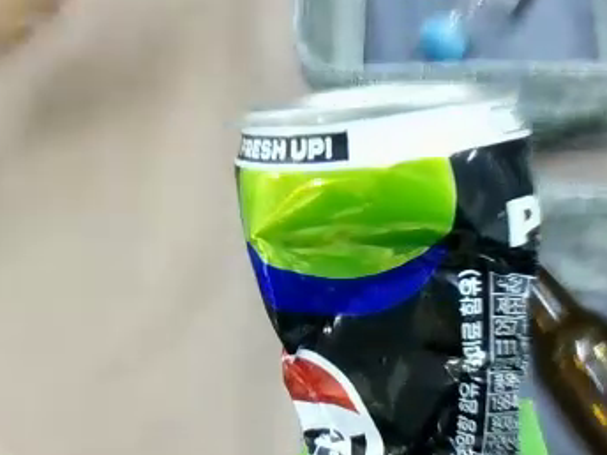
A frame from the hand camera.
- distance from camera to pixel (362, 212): 9.3cm
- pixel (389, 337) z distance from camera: 10.0cm
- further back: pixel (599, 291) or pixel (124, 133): Pixel (124, 133)
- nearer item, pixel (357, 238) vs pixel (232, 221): Pixel (357, 238)
